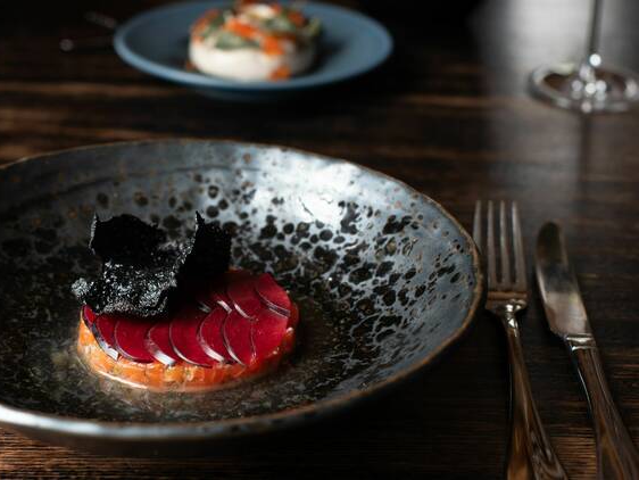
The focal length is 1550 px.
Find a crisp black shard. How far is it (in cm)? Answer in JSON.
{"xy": [149, 264], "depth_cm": 65.5}
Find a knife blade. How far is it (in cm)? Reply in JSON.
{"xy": [559, 286], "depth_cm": 71.5}
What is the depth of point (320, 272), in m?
0.702
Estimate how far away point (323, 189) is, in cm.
71.4
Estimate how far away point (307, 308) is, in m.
0.680
